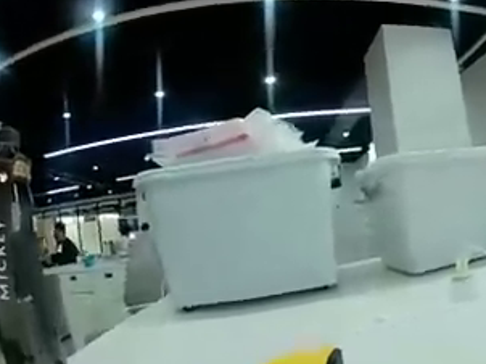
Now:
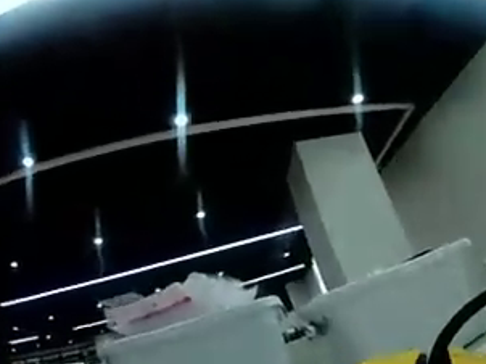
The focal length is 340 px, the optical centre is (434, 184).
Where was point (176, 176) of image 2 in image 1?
[253, 38]
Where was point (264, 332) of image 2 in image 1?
[314, 183]
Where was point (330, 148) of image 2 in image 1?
[416, 39]
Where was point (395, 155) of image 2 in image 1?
[478, 60]
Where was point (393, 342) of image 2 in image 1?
[442, 225]
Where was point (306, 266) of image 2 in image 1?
[363, 150]
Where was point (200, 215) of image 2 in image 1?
[269, 80]
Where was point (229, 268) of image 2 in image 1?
hidden
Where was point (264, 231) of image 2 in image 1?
[331, 106]
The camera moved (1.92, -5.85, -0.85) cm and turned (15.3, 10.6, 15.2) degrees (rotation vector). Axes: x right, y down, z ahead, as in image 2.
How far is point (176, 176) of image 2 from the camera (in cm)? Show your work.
In image 1: (253, 38)
Lens distortion: too large to triangulate
Depth by eye: about 289.6 cm
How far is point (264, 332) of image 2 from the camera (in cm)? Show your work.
In image 1: (314, 183)
Lens distortion: too large to triangulate
Depth by eye: about 55.0 cm
